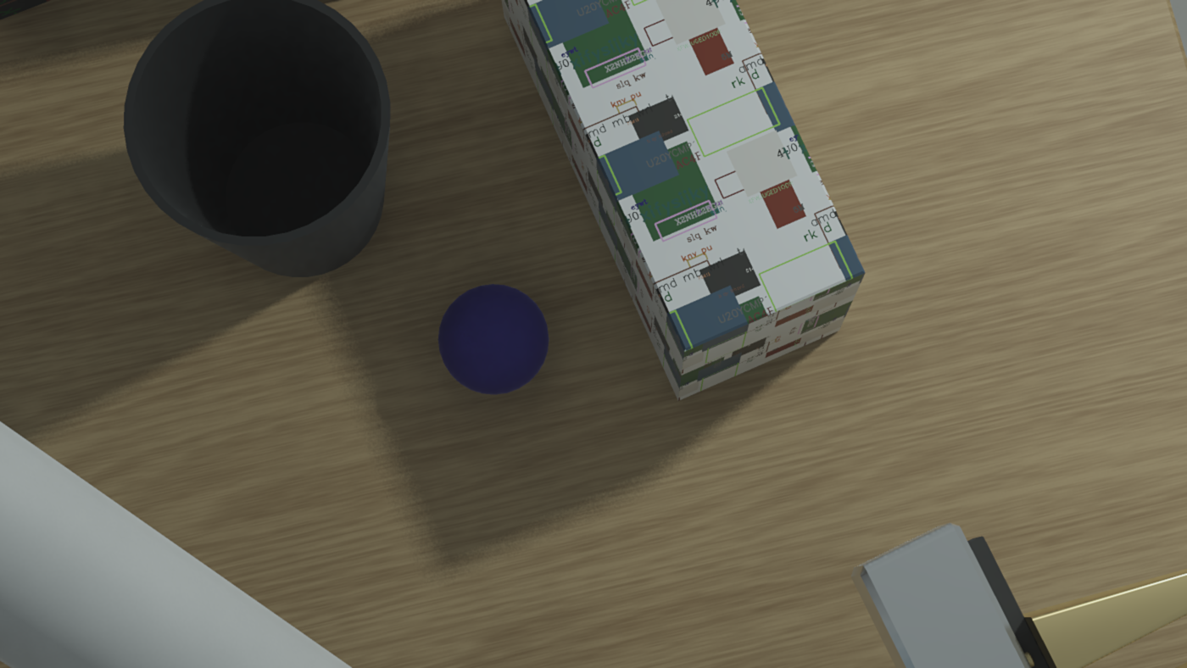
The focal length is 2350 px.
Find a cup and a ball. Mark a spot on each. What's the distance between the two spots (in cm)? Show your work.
Cup: at (264, 131), depth ≈ 87.8 cm
Ball: at (493, 339), depth ≈ 82.6 cm
Gap across the image ≈ 11.7 cm
Depth gap = 87.8 - 82.6 = 5.2 cm
Distance = √(gap across the image² + depth gap²) = √(11.7² + 5.2²) = 12.8 cm
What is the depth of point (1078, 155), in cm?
87.6
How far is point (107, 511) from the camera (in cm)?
59.7
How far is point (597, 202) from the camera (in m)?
0.839
